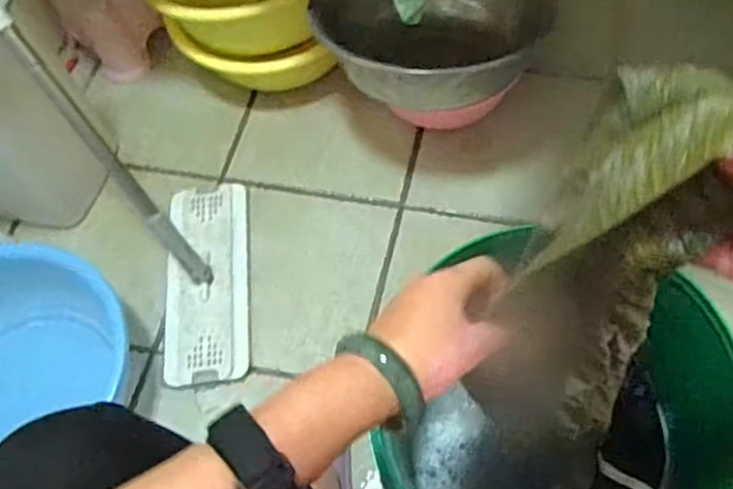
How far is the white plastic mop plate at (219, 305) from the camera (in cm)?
97.9
